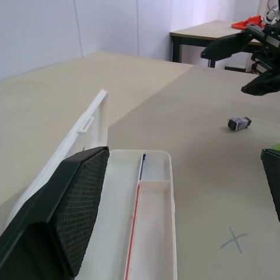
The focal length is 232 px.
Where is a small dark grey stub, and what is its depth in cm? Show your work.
Pixel: (238, 123)
Edge pixels: (227, 124), (250, 123)
Size in pixels = √((250 - 227)² + (124 - 123)²) = 23 px
Physical size ≈ 3.9 cm
Distance = focal length × physical size / size in pixels = 232 × 3.9 / 23 = 39.3 cm
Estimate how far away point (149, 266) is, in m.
0.182
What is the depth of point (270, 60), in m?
0.278
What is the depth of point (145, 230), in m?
0.209
